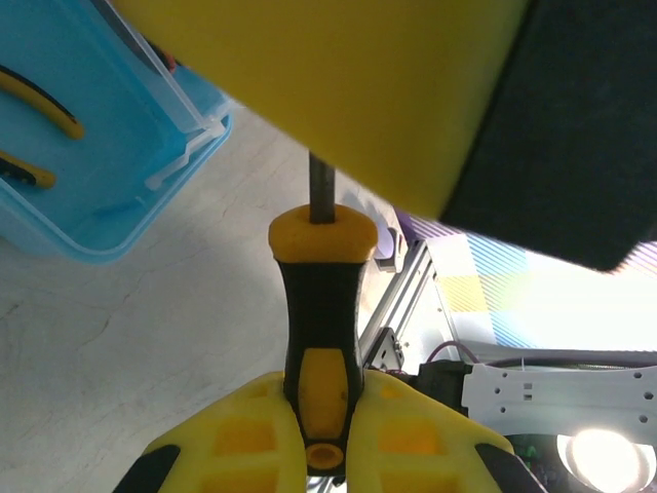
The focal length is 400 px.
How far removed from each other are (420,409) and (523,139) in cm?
5.8

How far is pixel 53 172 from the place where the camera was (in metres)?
0.25

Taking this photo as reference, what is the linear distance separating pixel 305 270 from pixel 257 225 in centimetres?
33.8

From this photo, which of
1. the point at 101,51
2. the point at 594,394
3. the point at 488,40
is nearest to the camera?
the point at 488,40

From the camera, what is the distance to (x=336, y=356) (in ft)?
0.23

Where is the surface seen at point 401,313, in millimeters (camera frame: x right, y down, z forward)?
(126, 104, 640)

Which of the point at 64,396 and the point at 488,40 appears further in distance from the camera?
the point at 64,396

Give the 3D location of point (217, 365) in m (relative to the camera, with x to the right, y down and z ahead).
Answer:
(-0.090, 0.100, 0.343)

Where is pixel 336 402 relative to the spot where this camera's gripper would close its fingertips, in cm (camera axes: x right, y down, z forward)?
(0.2, -0.7, -1.8)

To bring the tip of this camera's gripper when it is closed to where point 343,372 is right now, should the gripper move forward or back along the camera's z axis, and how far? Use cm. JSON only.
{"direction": "back", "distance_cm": 2.1}

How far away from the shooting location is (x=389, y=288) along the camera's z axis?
0.62 m

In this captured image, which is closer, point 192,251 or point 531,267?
point 192,251

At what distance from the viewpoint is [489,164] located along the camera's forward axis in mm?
30

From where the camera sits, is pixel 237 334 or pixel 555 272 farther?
pixel 555 272

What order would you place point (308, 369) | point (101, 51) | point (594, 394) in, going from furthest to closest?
point (594, 394) > point (101, 51) > point (308, 369)

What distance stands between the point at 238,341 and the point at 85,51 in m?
0.25

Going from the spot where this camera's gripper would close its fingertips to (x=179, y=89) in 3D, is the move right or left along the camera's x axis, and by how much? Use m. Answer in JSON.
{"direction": "left", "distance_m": 0.081}

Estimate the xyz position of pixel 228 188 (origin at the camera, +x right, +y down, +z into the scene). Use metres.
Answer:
(-0.087, -0.055, 0.371)

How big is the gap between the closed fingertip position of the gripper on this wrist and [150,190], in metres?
0.20

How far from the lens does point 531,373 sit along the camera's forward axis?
38.3 cm

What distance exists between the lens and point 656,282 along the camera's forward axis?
0.59m

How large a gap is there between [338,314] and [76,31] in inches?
12.17

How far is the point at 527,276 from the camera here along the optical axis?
68.7 centimetres

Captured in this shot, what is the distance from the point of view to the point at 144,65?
0.720 ft

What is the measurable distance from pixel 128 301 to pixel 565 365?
2.170ft

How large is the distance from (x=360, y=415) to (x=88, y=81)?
0.30 meters

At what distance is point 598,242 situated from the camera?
0.134ft
